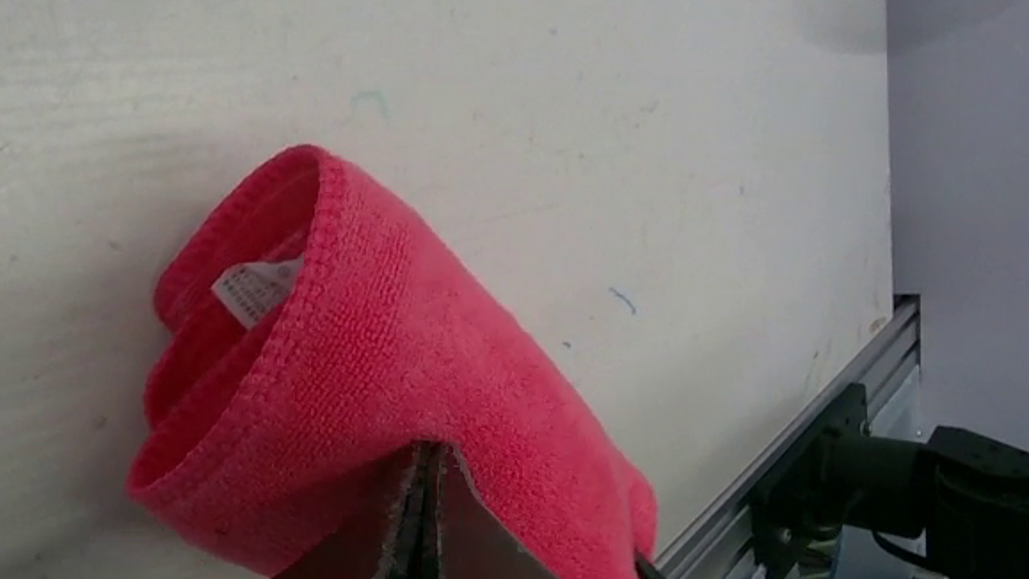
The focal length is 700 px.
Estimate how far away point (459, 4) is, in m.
0.23
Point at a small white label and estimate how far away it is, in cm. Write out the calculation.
Pixel: (249, 288)
Edge pixels: (228, 308), (284, 261)
Span in pixels = sqrt((284 - 228)^2 + (308 - 261)^2) = 73 px
Physical span ≈ 1.5 cm
Distance = focal length * physical span / span in pixels = 700 * 1.5 / 73 = 14.4 cm
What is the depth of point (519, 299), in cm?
25.8
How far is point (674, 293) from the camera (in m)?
0.34
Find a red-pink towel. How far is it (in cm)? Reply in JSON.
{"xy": [386, 350], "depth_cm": 12.2}
